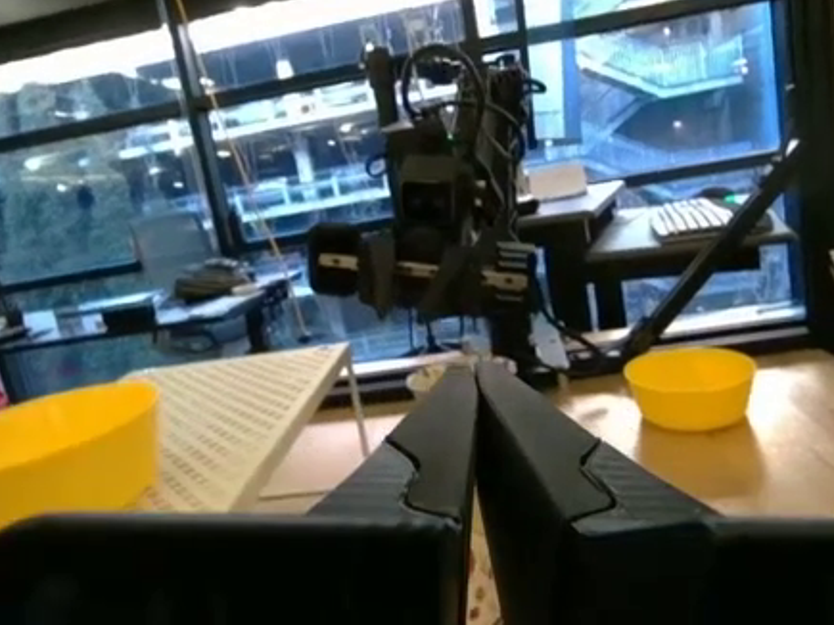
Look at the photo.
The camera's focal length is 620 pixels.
- distance from fingertips to the perforated white rack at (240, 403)?
A: 36.5 centimeters
B: 160.4 centimeters
C: 76.5 centimeters
- A: 36.5 centimeters
- what's the forward distance to the yellow bowl at (56, 455) from the fingertips along the tool axis
A: 7.3 centimeters
B: 13.7 centimeters
- B: 13.7 centimeters
- quick check: the yellow bowl at (56, 455) left or right of the tool tip
A: right
B: left
- B: left
- The yellow bowl at (56, 455): how far above or below the gripper axis, as the wrist camera sees it?
A: up by 11.1 centimeters
B: down by 11.1 centimeters
- B: down by 11.1 centimeters
